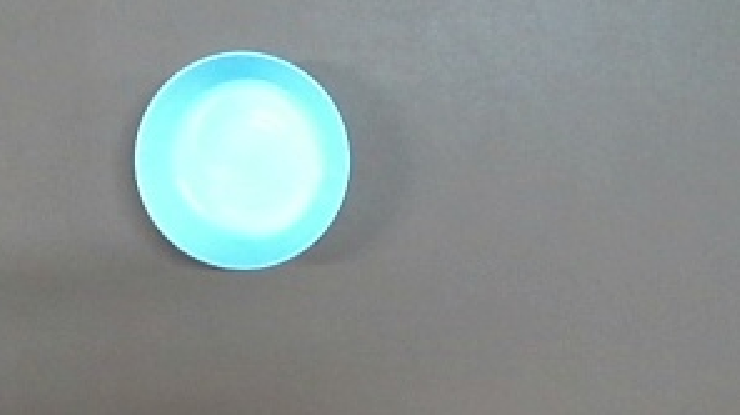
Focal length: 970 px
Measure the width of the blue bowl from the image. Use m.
It's about 0.12 m across.
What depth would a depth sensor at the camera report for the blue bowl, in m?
0.58 m, roughly.
